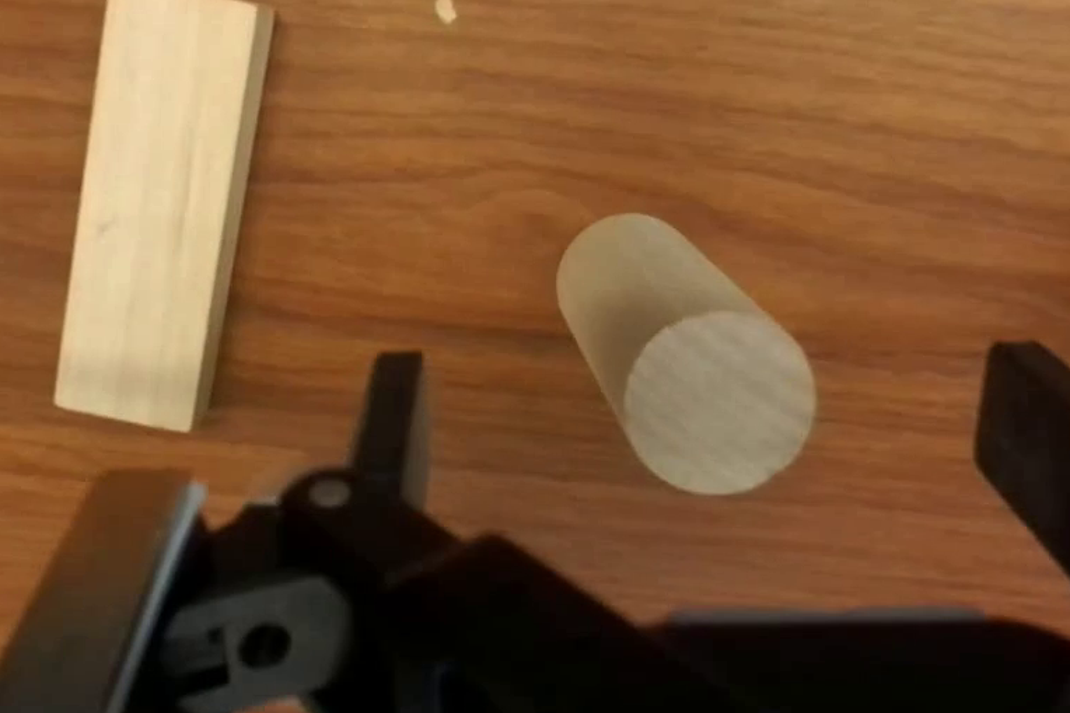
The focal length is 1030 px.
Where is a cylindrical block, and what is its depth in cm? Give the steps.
Position in the image: (698, 364)
Opposite edges: (616, 416), (741, 292)
Apparent size = √((741 − 616)² + (416 − 292)²) = 176 px
True size ≈ 2.9 cm
Depth = focal length × true size ÷ apparent size = 1030 × 2.9 ÷ 176 = 17.0 cm
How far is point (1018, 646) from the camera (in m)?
0.09
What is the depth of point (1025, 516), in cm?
14.8
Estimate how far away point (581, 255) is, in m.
0.21
